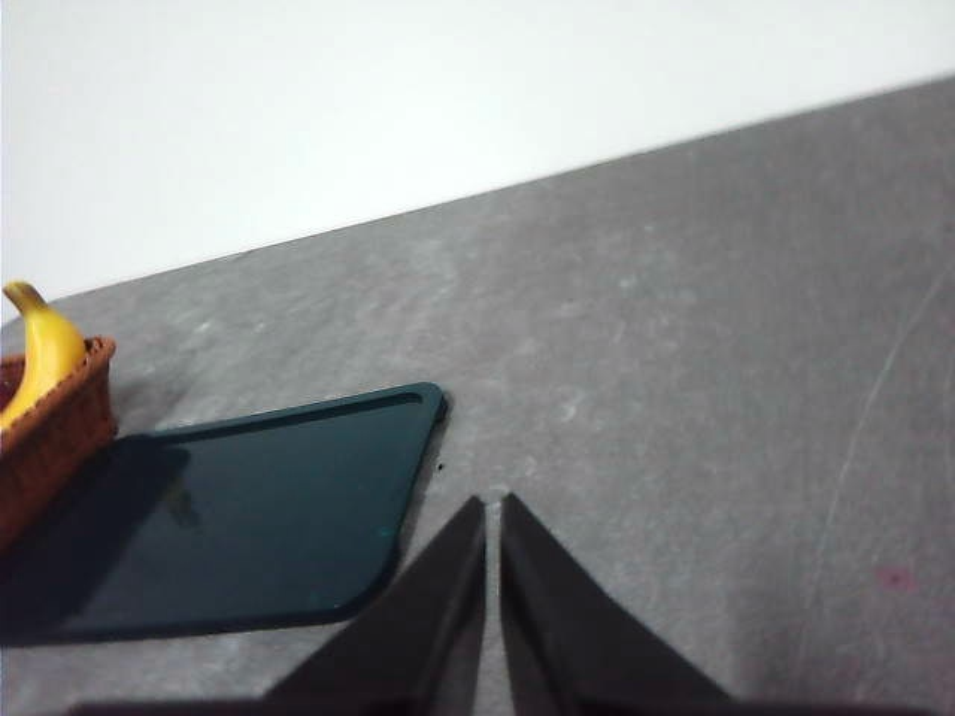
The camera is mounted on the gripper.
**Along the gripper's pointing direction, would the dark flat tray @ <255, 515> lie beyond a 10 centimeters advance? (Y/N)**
Y

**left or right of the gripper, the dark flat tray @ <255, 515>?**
left

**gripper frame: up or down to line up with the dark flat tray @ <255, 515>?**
down

